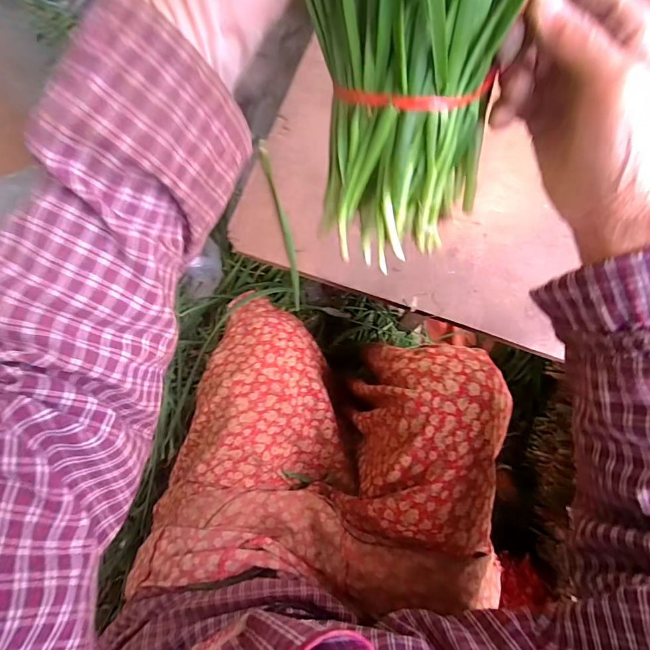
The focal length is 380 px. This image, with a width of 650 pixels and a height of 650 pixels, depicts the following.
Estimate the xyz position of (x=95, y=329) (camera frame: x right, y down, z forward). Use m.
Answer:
(-0.124, 0.003, 0.206)

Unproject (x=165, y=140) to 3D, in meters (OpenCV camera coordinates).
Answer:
(-0.075, -0.087, 0.181)

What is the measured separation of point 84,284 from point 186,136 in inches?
3.54

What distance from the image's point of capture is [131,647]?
0.34 meters

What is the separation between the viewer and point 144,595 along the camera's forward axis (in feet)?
1.30

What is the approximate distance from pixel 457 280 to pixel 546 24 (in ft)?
0.96

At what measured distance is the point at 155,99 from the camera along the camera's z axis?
17.4cm

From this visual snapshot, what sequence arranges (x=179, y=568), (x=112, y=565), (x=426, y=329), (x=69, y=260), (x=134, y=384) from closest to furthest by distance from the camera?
1. (x=69, y=260)
2. (x=134, y=384)
3. (x=179, y=568)
4. (x=112, y=565)
5. (x=426, y=329)

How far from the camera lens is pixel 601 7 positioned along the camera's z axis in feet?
0.58

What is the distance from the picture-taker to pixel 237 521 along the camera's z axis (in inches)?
15.45

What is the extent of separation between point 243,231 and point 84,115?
0.955 ft

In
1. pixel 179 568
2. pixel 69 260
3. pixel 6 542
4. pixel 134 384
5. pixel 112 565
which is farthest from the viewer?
pixel 112 565

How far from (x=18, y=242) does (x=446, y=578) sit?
0.40 metres

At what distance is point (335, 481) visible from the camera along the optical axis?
0.45m

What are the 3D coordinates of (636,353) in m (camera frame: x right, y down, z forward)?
(0.171, 0.015, 0.210)

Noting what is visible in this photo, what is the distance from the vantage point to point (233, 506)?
393 millimetres

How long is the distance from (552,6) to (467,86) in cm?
4.4

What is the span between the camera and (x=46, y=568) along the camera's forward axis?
0.16m

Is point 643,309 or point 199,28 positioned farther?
point 643,309

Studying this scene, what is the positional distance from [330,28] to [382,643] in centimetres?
36.9

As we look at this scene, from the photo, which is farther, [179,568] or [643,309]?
[179,568]

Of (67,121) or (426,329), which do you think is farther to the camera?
(426,329)

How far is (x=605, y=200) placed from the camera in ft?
0.62
